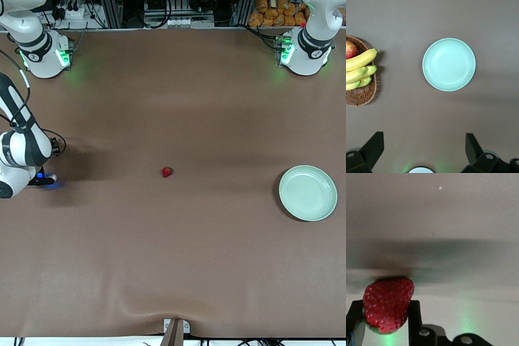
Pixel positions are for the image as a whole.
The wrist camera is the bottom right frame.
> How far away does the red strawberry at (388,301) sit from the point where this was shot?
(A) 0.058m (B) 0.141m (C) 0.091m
B
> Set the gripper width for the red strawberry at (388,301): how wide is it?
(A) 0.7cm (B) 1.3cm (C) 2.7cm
C
